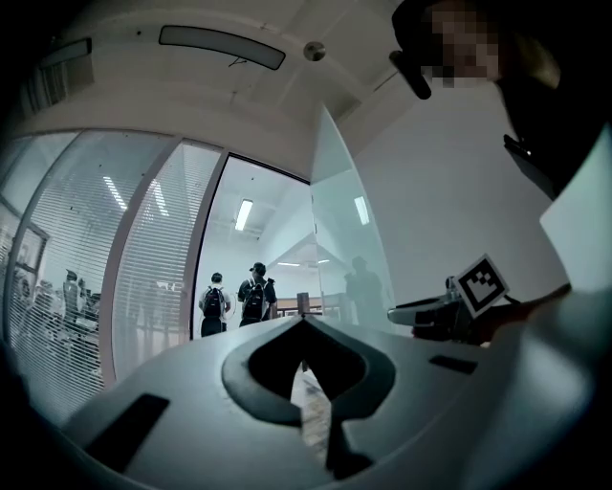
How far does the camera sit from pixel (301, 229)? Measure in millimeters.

It's roughly 2586 mm from the lens.

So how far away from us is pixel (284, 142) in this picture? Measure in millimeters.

It's 1506 mm away.

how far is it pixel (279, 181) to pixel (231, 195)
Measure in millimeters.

Around 1181 mm, point to point.

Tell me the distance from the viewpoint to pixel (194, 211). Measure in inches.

29.9 in.

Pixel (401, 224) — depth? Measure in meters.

0.930 m or so.

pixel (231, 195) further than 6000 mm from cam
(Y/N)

N

